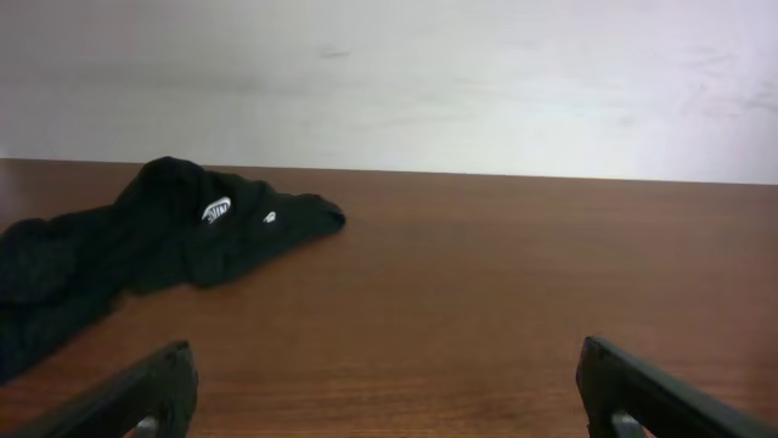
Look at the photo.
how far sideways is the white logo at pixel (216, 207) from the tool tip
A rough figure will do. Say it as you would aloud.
nineteen centimetres to the left
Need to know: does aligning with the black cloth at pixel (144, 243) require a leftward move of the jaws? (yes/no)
yes
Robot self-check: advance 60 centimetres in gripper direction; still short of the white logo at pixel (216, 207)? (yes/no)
no
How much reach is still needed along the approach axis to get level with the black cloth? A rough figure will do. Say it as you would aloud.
twenty-six centimetres
